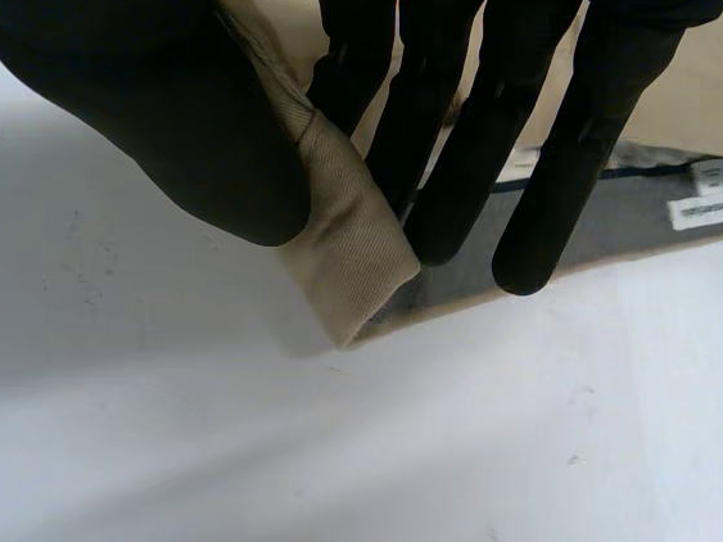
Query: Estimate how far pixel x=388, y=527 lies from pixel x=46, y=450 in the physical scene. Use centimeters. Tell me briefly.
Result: Approximately 13 cm.
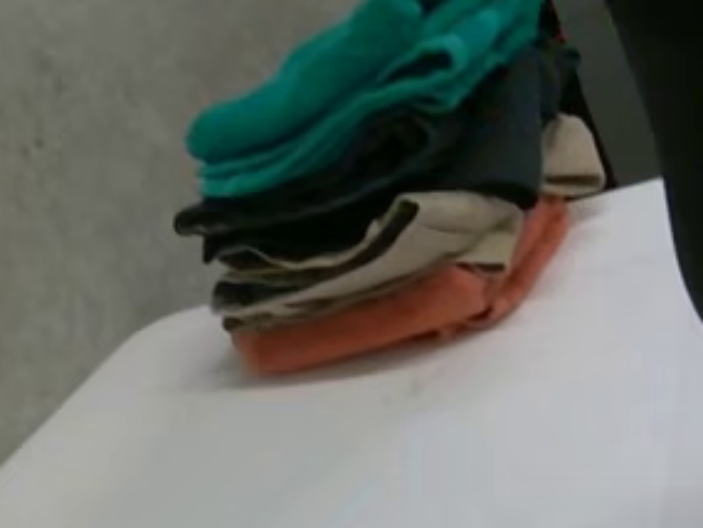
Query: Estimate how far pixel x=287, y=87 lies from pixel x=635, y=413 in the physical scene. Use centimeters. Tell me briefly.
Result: Approximately 28 cm.
